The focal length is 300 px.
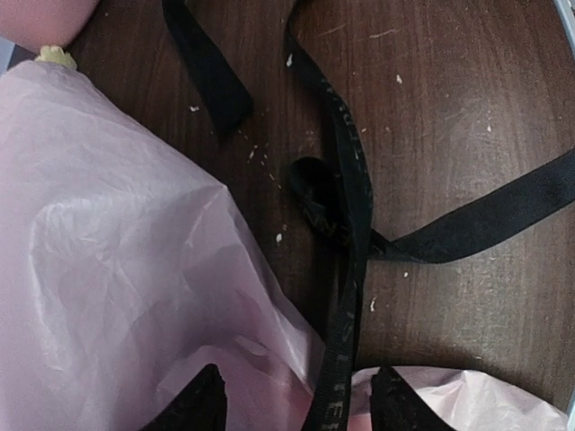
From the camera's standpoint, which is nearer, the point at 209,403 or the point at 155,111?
the point at 209,403

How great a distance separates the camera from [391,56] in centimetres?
14.5

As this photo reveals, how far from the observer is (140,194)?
0.11 m

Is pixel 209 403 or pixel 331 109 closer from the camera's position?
pixel 209 403

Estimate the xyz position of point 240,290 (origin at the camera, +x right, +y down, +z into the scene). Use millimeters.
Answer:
(-22, 26, 116)

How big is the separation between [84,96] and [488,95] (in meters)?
0.21

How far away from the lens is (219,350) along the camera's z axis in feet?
0.39

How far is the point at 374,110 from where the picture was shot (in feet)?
0.49

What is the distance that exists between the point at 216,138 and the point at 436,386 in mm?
177

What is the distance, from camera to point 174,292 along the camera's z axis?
12.0cm

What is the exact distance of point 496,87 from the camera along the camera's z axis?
12.9 cm

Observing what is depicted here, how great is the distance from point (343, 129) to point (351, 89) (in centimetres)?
2.7

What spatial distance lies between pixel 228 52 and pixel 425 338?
0.21 metres

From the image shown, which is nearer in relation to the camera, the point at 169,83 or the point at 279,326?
the point at 279,326

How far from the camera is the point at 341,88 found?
0.15m

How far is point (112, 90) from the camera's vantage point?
20.4 centimetres

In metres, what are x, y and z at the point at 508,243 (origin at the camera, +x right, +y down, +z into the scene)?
(0.109, 0.010, 0.128)

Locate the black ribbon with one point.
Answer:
[345,224]
